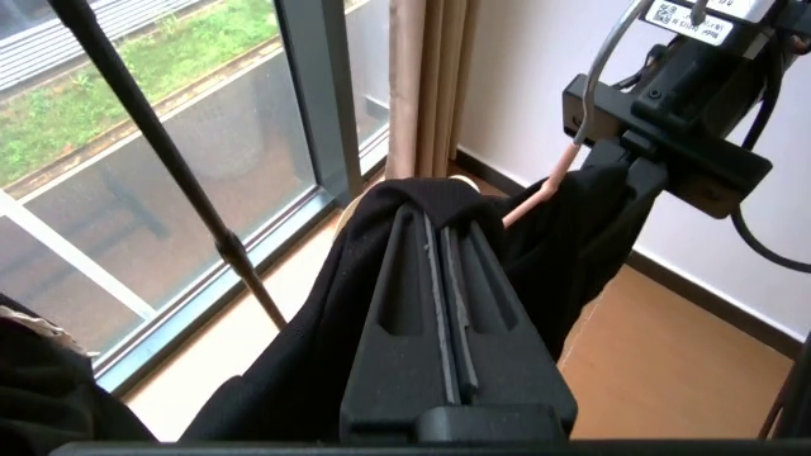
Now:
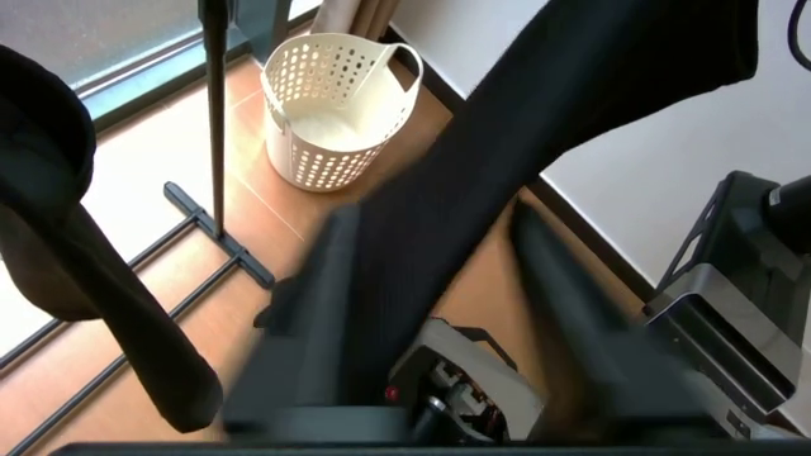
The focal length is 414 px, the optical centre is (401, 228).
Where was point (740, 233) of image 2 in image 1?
out of view
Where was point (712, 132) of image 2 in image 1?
out of view
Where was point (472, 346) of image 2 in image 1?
out of view
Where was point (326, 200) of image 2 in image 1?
hidden
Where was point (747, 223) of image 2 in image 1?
out of view
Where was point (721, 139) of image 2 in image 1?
out of view
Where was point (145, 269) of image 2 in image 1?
hidden
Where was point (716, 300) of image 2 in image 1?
out of view
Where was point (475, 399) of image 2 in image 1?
out of view
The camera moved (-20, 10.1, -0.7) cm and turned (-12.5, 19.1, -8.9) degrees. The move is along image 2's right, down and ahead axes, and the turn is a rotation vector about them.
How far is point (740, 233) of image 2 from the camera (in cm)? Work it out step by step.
In image 1: out of view, so can't triangulate
Depth: about 50.7 cm
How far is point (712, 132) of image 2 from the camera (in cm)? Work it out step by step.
In image 1: out of view, so can't triangulate
Depth: about 123.6 cm
